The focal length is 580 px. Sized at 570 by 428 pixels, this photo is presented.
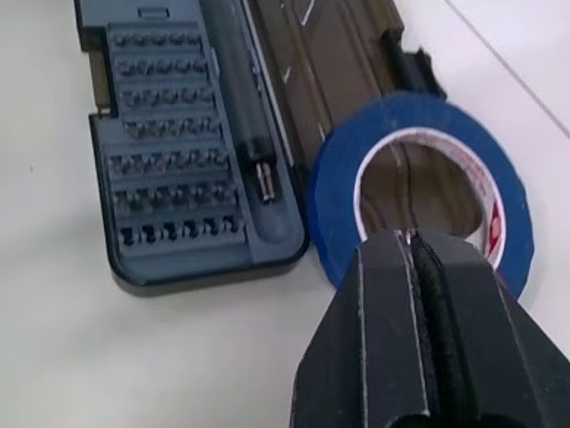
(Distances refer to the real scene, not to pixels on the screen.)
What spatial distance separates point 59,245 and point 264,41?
13.6 cm

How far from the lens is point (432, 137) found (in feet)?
0.855

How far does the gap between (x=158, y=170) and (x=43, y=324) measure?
69 mm

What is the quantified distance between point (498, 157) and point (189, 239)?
0.489ft

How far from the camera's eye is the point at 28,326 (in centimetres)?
20.4

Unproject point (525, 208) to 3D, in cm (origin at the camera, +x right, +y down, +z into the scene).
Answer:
(11.0, -0.2, 25.8)

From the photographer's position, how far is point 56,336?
0.205m

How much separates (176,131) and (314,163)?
5.8 centimetres

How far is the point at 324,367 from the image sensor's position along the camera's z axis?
0.216 ft

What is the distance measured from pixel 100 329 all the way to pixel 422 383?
0.560 ft

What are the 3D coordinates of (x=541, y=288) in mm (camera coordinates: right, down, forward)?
(123, 35, 268)

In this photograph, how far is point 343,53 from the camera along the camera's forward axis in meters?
0.290

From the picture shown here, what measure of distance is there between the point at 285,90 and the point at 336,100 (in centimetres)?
2.5

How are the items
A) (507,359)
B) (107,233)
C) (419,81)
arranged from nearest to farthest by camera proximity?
(507,359) → (107,233) → (419,81)

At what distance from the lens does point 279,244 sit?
0.731ft

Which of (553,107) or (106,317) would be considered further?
(553,107)

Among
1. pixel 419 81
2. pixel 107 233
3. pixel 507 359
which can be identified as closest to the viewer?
pixel 507 359

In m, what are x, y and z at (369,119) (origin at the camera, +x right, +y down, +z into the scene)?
(0.038, -0.042, 0.253)

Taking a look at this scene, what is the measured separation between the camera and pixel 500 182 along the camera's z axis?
0.851 ft

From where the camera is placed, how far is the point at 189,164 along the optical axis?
23.2 cm

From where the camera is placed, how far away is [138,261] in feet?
0.681

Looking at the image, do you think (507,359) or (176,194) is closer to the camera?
(507,359)
